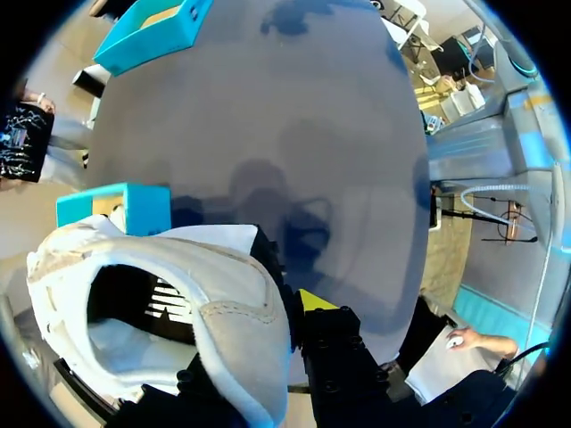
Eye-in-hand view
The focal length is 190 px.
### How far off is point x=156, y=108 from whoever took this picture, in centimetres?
31.7 centimetres

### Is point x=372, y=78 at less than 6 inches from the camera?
no

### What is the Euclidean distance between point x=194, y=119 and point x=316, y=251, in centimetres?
38.4 centimetres

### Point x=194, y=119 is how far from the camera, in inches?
13.1 inches

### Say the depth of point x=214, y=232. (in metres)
0.115 metres

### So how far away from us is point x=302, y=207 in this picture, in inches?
14.6 inches

